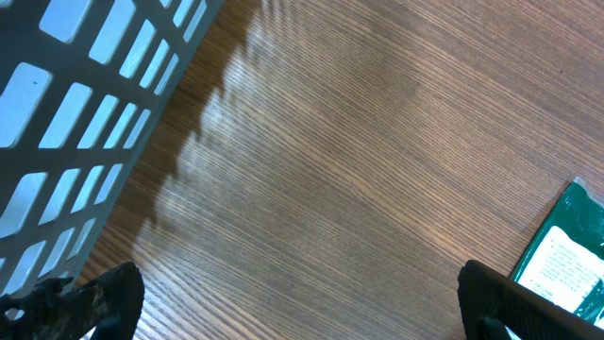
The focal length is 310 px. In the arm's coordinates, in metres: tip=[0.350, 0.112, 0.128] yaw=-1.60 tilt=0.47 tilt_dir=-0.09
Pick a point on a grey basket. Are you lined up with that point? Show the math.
Grey basket: at (97, 53)
Going straight down, the gripper lands at: (295, 217)
Gap right in the picture ≈ -0.087 m
Gap up in the picture ≈ 0.083 m
Picture right, in the arm's axes = (cos(yaw), sin(yaw)) = (cos(-1.60), sin(-1.60)) = (-0.029, -1.000)
Picture up, in the arm's axes = (-sin(yaw), cos(yaw)) = (1.000, -0.029)
Move = gap right · picture right + gap up · picture up = -0.087 · (-0.029, -1.000) + 0.083 · (1.000, -0.029) = (0.086, 0.085) m
Target = tip + move = (0.350, 0.112) + (0.086, 0.085) = (0.436, 0.197) m
Distance to move = √(0.086² + 0.085²) = 0.121 m
Lined up (within 0.02 m)? 0.121 ≥ 0.02, so no
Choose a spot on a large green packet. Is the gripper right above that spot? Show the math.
Large green packet: at (559, 270)
Going straight down, the gripper lands at: (295, 217)
Gap right in the picture ≈ 0.212 m
Gap up in the picture ≈ -0.041 m
Picture right, in the arm's axes = (cos(yaw), sin(yaw)) = (cos(-1.60), sin(-1.60)) = (-0.029, -1.000)
Picture up, in the arm's axes = (-sin(yaw), cos(yaw)) = (1.000, -0.029)
Move = gap right · picture right + gap up · picture up = 0.212 · (-0.029, -1.000) + (-0.041) · (1.000, -0.029) = (-0.047, -0.211) m
Target = tip + move = (0.350, 0.112) + (-0.047, -0.211) = (0.303, -0.099) m
Distance to move = √((-0.047)² + (-0.211)²) = 0.216 m
Lined up (within 0.02 m)? 0.216 ≥ 0.02, so no
